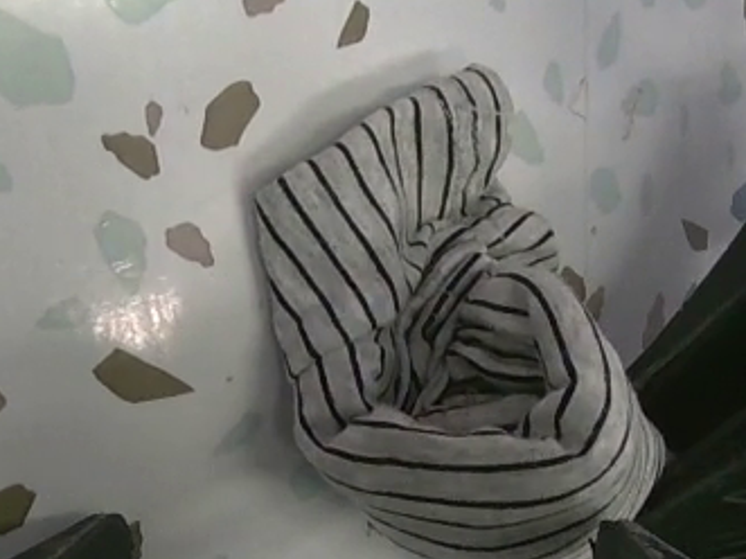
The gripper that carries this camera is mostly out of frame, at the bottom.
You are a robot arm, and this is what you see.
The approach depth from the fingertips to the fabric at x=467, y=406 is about one inch.
